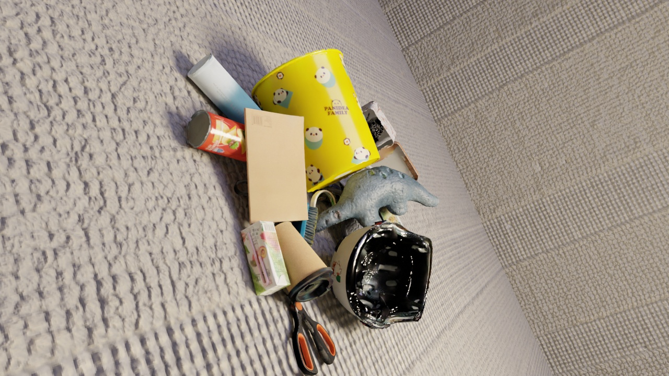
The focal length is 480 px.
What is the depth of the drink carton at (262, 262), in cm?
84.4
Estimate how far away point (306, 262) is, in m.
0.84
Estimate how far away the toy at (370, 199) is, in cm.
114.3
